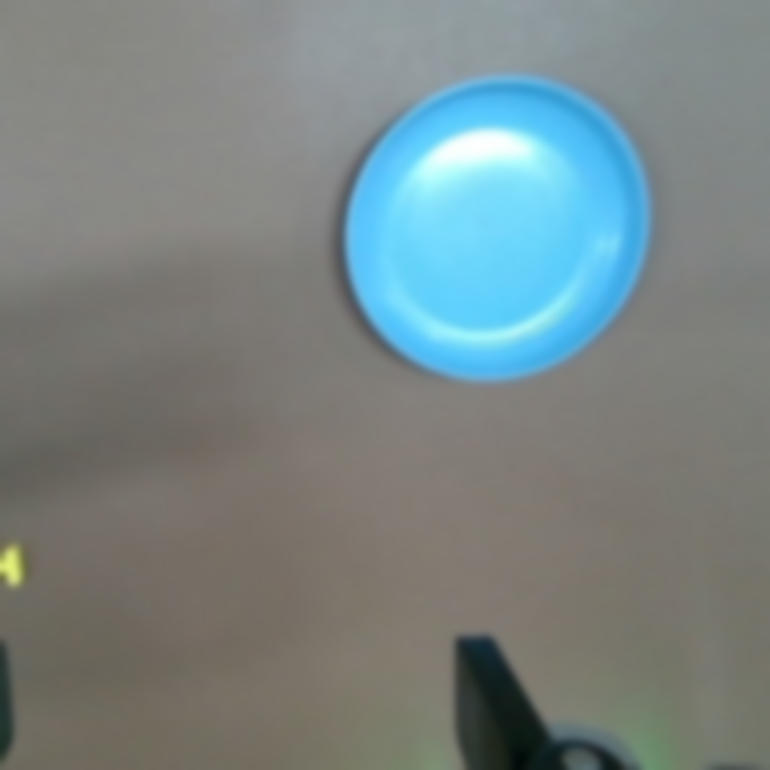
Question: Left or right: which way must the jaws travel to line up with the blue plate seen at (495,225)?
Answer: Right.

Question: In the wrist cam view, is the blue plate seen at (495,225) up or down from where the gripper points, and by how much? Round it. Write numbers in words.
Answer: Up twelve centimetres.

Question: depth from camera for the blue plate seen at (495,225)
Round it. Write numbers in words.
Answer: Fifty-one centimetres.

